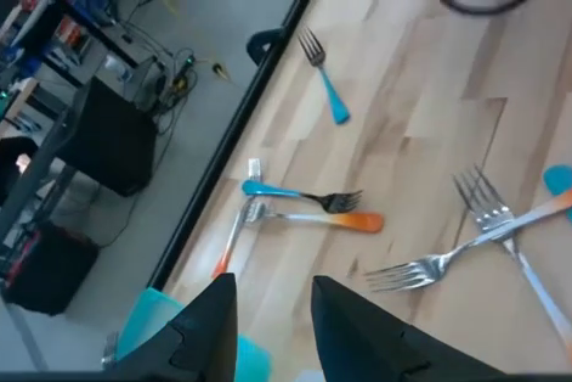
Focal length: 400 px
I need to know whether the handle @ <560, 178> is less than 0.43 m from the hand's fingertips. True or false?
true
